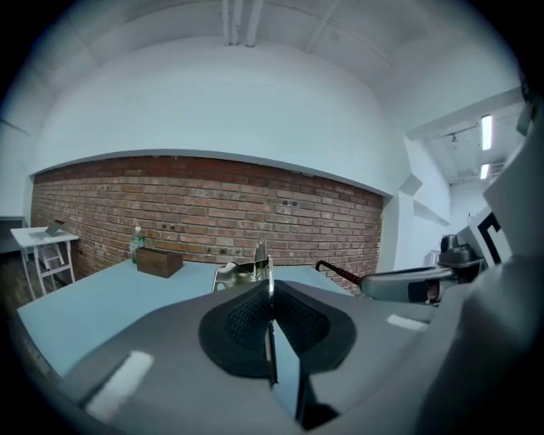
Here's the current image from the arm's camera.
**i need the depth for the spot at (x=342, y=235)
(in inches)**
about 38.6 inches

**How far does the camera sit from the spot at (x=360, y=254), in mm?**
about 1038 millimeters

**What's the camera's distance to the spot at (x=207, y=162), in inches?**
about 29.5 inches

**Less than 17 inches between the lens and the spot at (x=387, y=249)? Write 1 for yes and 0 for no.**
0

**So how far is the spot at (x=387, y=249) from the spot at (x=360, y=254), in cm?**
about 35.2 centimeters

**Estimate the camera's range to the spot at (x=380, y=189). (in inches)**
about 37.0 inches

